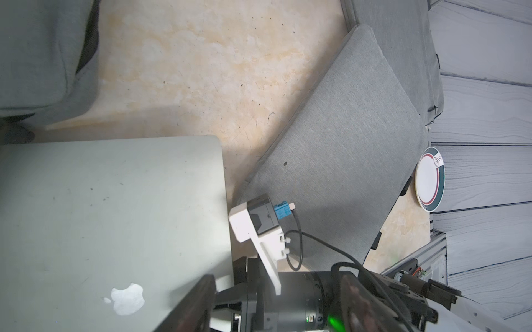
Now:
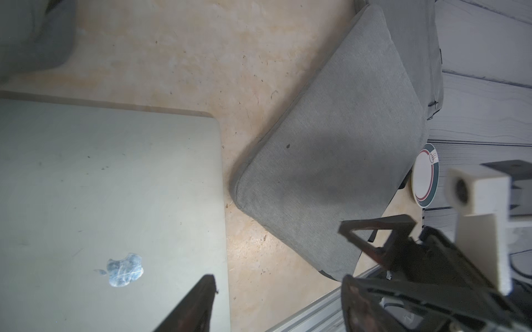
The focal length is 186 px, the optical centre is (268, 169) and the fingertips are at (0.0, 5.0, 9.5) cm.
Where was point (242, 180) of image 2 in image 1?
[243, 198]
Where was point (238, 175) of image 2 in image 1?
[240, 193]
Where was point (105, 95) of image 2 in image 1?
[122, 133]
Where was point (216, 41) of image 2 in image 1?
[216, 74]
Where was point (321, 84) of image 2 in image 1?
[314, 104]
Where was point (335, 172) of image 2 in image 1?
[332, 185]
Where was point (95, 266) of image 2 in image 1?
[101, 293]
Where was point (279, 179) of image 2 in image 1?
[278, 194]
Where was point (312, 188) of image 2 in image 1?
[310, 201]
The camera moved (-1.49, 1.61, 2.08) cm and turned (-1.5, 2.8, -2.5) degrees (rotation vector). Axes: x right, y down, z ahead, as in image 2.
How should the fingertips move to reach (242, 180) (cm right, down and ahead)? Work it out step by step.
Match in image 1: (243, 198)
Lens distortion: small, but non-square pixels can throw off triangulation
Depth by eye ≈ 23.0 cm
Right of the camera ≈ -3.2 cm
Down from the camera ≈ 1.2 cm
Offset = (right, down, depth) - fingertips = (-3.2, 1.2, 23.0) - (0.0, 5.0, 9.5) = (-3.2, -3.8, 13.5) cm
Would closing now pinch that exact spot? no
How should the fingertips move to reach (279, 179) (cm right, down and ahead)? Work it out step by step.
Match in image 1: (278, 194)
Lens distortion: small
Corrected for the turn = (278, 194) rotated by (1.5, -2.8, 2.5) degrees = (268, 189)
Shift in x = 268 - 279 = -11 px
Pixels from centre = 268 - 268 = 0 px
Depth = (focal length × move right - pixels from centre × move ahead) / shift = (186 × (-1.49) - 0 × 2.08) / (-11) = (-277.14 - 0) / (-11) = -277.14 / (-11) = 25.2 cm
Right of the camera ≈ 1.5 cm
Down from the camera ≈ 1.2 cm
Offset = (right, down, depth) - fingertips = (1.5, 1.2, 25.2) - (0.0, 5.0, 9.5) = (1.5, -3.8, 15.7) cm
Would closing now pinch that exact spot? no
